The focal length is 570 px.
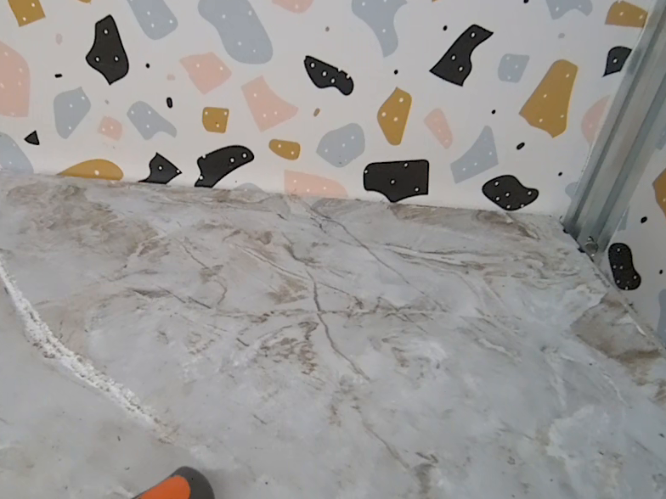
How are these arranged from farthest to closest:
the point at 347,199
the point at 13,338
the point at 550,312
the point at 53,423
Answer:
1. the point at 347,199
2. the point at 550,312
3. the point at 13,338
4. the point at 53,423

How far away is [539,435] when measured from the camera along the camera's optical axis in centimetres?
28.7

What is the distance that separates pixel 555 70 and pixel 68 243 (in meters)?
0.388

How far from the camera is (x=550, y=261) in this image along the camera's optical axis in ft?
1.440

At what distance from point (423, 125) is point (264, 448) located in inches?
12.80

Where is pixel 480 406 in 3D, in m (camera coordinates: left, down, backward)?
(-0.073, 0.076, -0.297)

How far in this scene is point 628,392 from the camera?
32.8 cm

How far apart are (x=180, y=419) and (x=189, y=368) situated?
3.4cm

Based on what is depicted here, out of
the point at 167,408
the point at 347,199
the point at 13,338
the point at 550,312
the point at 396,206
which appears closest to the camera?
the point at 167,408

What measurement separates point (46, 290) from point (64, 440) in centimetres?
11.3

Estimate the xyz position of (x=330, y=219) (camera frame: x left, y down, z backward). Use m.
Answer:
(0.005, -0.019, -0.445)

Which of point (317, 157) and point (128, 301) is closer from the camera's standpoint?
point (128, 301)

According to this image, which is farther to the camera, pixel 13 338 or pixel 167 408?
pixel 13 338

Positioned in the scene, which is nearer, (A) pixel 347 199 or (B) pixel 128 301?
(B) pixel 128 301

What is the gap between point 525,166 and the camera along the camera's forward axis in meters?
0.530

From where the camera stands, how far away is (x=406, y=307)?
1.189ft

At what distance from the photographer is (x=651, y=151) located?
1.669 feet

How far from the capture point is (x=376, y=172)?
515 mm

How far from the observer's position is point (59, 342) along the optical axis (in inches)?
11.07

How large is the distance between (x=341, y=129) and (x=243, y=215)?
0.390 feet

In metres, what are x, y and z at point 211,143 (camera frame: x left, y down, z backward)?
(0.104, -0.080, -0.484)

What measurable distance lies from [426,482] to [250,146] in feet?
1.042

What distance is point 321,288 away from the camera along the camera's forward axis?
36.4cm
